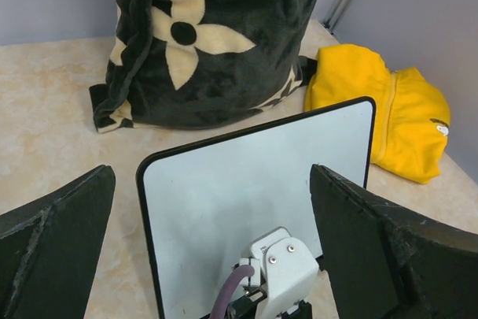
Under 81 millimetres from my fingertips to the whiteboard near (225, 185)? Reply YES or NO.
NO
